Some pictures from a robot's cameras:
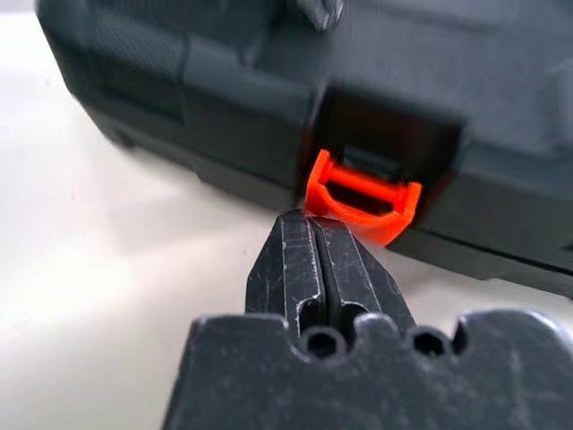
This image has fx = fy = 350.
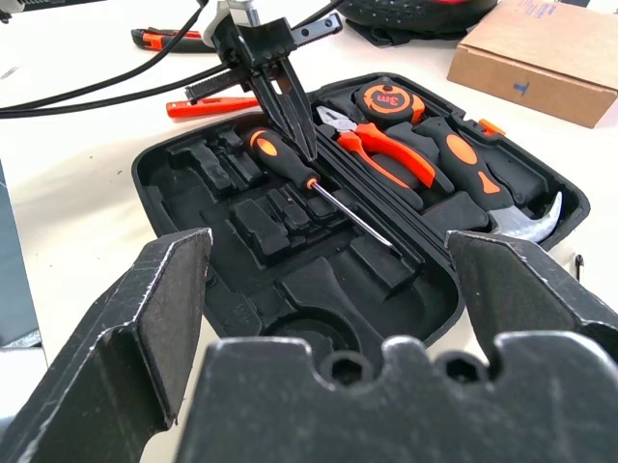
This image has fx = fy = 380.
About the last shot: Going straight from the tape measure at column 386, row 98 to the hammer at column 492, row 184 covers 134 mm.
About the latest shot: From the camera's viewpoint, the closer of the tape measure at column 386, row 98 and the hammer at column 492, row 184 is the hammer.
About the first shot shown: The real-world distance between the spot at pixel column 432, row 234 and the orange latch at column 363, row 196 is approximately 24 mm.
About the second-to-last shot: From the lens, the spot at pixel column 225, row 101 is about 91 mm away.
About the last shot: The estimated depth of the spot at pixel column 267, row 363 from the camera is 47 mm.
